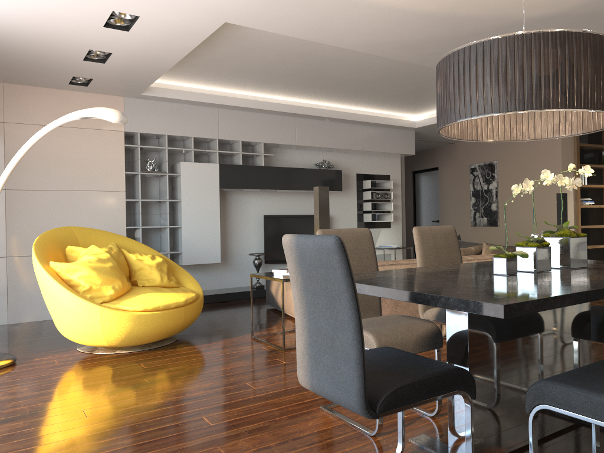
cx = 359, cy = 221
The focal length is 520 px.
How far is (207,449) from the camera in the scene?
7.60 ft

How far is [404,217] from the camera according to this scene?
9.44 m

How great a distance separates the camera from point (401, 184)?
30.9ft

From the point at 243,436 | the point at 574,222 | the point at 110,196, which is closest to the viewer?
the point at 243,436

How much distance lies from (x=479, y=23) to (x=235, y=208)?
4.41 metres

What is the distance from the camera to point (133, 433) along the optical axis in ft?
8.20

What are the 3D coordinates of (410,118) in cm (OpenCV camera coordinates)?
(85, -170, 853)

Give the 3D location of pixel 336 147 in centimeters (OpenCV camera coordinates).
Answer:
(-34, -110, 778)

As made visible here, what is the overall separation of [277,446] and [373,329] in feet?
2.21

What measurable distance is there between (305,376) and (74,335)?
9.24 ft

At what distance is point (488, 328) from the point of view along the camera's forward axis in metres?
2.13

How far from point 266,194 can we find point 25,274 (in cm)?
315

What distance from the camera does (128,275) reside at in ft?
15.2

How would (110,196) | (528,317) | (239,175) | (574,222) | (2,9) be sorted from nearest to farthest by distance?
(528,317) → (2,9) → (110,196) → (239,175) → (574,222)

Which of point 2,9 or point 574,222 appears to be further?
point 574,222

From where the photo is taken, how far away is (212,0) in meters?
3.48

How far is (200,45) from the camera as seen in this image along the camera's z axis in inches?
192

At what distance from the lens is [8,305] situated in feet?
17.6

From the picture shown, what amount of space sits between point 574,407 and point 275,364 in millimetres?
2482

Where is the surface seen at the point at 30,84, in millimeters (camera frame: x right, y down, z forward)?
(-3432, -1437, 5430)

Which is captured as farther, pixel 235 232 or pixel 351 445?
pixel 235 232

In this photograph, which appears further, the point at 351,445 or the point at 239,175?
the point at 239,175

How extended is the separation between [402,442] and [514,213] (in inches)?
281
